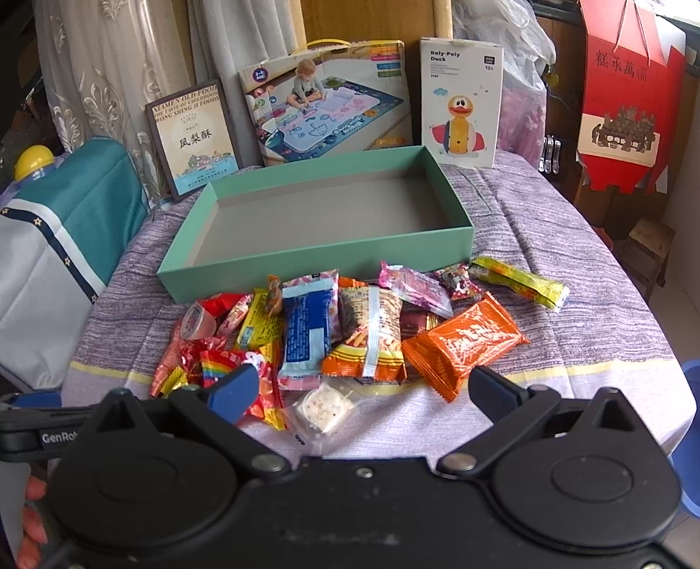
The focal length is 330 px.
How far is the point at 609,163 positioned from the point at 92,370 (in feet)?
3.951

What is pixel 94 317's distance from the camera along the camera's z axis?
0.377m

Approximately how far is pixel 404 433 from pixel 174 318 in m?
0.308

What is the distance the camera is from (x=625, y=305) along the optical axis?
1.000 feet

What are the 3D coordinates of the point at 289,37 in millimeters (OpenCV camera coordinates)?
(-136, -469, 463)

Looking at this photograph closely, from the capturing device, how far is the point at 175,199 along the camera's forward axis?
0.591 m

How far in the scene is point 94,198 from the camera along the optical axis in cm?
44.7

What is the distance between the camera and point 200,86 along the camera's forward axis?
505mm

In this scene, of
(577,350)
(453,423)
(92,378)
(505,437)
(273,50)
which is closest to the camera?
(505,437)

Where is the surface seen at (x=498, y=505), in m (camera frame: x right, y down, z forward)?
(0.023, 0.037, 0.043)

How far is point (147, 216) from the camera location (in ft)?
1.923

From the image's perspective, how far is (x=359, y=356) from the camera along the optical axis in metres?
0.263

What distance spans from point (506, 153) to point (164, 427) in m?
0.727

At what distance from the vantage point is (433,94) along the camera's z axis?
0.447 m

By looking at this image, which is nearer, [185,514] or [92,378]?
[185,514]

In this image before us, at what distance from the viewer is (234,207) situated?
1.716ft

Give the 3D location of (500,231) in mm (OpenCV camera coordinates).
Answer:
(180, -74, 393)

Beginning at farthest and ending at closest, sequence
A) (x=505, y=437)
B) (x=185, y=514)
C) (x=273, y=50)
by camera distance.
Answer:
1. (x=273, y=50)
2. (x=505, y=437)
3. (x=185, y=514)

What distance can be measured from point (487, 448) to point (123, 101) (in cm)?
79.9

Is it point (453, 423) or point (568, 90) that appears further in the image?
point (568, 90)

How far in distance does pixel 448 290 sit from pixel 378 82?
40.2 centimetres

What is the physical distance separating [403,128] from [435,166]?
0.176 metres

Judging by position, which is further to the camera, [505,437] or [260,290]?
[260,290]
